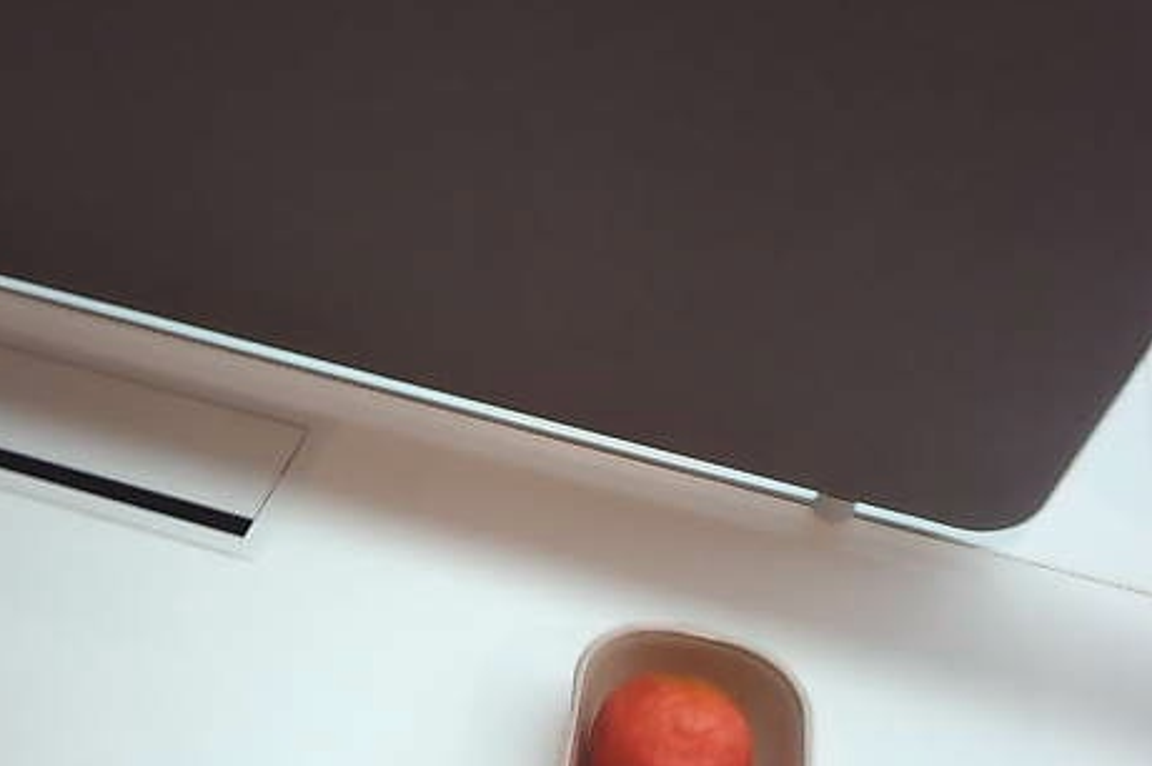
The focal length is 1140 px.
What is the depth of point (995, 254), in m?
0.482
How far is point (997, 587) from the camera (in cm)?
63.0
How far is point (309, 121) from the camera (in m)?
0.509
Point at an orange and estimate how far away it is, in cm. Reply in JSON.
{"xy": [669, 742], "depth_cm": 46.8}
